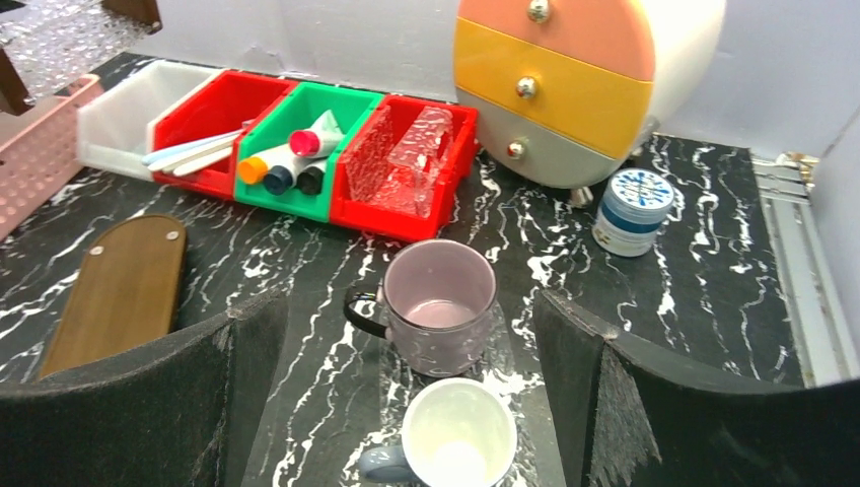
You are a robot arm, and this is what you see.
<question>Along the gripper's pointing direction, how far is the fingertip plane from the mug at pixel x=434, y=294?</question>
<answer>About 15.0 centimeters.</answer>
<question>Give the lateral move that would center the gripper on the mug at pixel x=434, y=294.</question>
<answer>Roughly 1.3 centimeters right.</answer>
